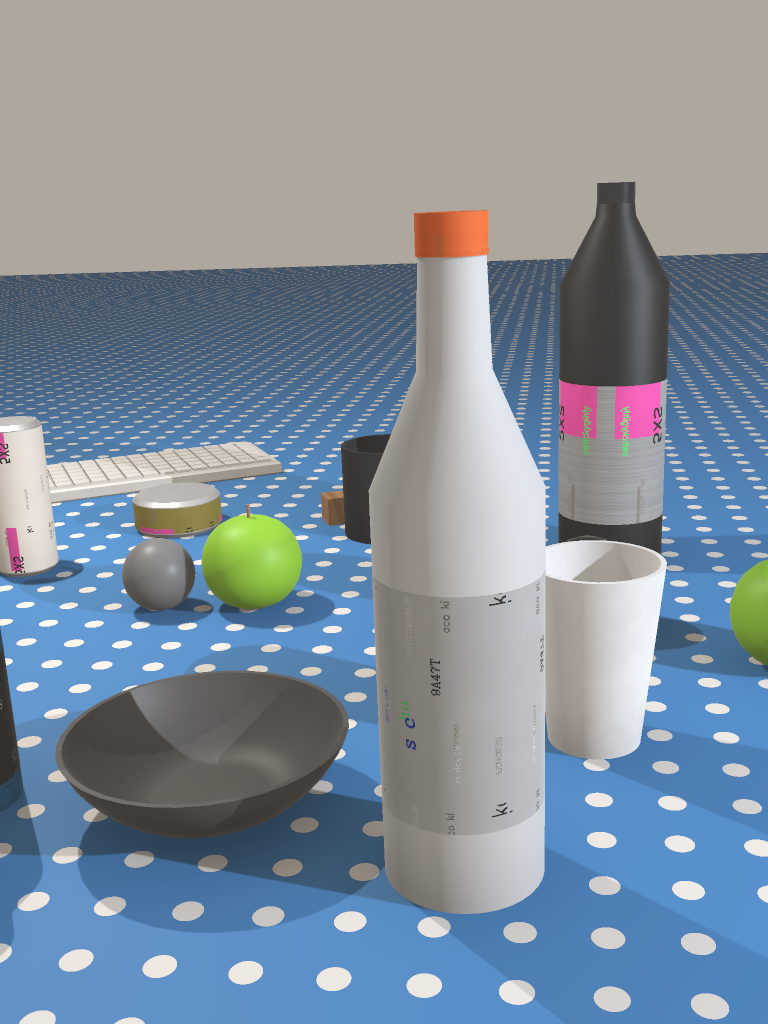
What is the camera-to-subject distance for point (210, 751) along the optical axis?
63.2cm

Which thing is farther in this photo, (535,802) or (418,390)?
(535,802)

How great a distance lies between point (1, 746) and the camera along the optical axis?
584mm

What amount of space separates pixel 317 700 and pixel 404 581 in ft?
0.62

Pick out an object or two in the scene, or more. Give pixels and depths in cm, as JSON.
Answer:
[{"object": "ball", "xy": [158, 574], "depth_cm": 84.0}]

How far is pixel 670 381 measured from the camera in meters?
1.79

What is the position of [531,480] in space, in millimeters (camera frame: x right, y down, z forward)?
(61, -13, 456)

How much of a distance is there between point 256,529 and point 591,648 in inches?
12.92

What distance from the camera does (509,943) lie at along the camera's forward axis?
0.47m

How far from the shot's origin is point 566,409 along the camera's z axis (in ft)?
2.98

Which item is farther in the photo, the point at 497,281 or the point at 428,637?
the point at 497,281

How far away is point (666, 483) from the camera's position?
1.18 metres

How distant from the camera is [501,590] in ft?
1.48

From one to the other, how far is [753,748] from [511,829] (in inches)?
8.14

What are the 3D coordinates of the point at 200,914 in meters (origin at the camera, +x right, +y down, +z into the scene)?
(-0.083, 0.182, 0.497)

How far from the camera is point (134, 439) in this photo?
1.51 m

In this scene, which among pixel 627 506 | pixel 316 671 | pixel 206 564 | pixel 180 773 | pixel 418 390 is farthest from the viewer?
pixel 627 506

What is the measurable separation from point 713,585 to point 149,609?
1.472 feet
